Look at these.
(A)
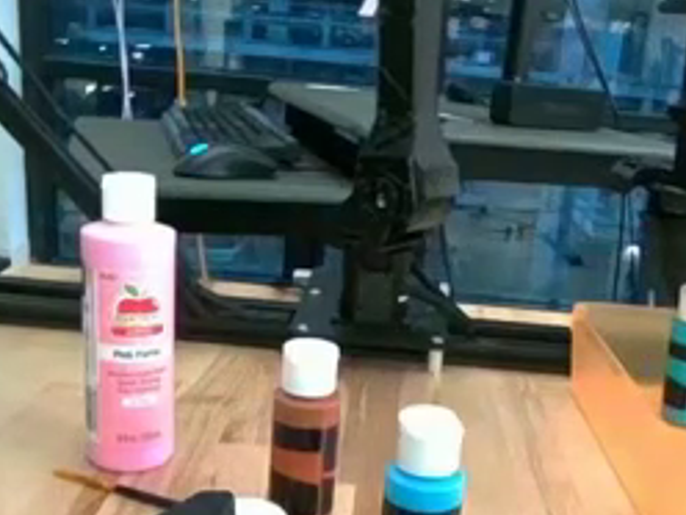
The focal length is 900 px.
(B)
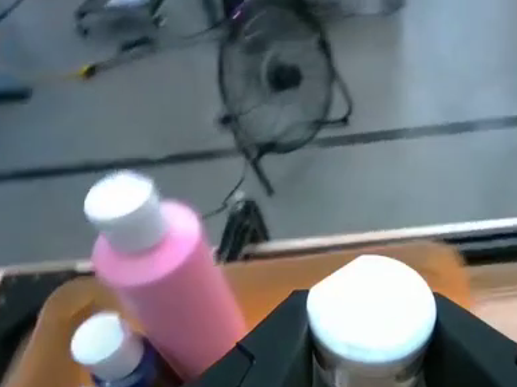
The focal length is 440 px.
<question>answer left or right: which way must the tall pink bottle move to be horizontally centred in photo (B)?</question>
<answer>right</answer>
